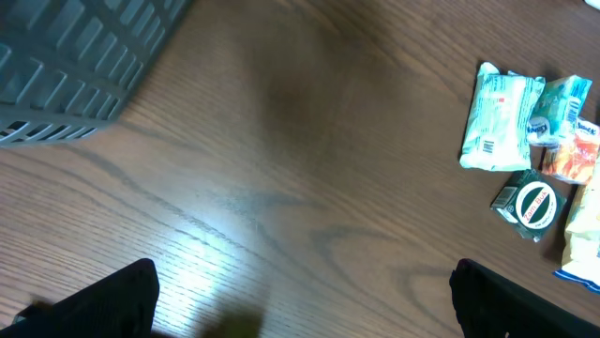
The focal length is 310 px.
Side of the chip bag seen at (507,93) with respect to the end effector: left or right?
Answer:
My answer: right.
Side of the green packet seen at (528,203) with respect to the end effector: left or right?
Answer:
My answer: right.
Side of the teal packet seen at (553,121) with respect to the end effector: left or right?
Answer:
My answer: right.
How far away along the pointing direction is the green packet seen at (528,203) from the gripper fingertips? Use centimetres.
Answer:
Roughly 23.1 centimetres.
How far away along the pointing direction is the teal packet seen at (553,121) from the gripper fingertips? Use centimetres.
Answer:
Roughly 25.3 centimetres.
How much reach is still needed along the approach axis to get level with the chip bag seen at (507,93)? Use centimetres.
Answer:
27.1 centimetres in the pointing direction.
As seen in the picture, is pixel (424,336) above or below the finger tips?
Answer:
Pixel (424,336) appears below the finger tips in the picture.
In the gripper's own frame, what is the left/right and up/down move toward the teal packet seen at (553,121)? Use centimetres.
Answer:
Move 27.8 centimetres right and 2.7 centimetres down.
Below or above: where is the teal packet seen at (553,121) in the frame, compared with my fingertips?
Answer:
The teal packet seen at (553,121) appears above the fingertips in the frame.
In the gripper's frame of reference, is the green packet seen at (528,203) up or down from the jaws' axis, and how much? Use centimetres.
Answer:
You'd move 11.9 centimetres down.
